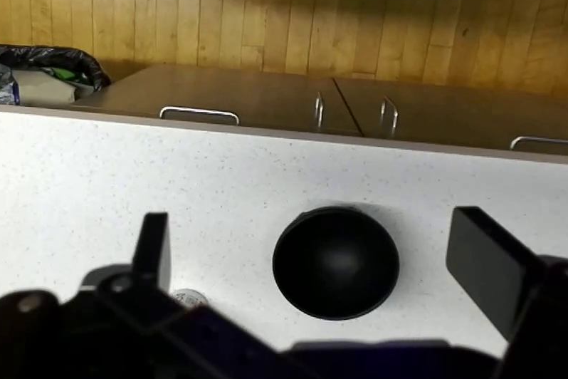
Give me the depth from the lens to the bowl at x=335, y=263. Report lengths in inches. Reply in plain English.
The bowl at x=335, y=263 appears at a camera distance of 21.6 in.

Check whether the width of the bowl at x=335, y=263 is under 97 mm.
no

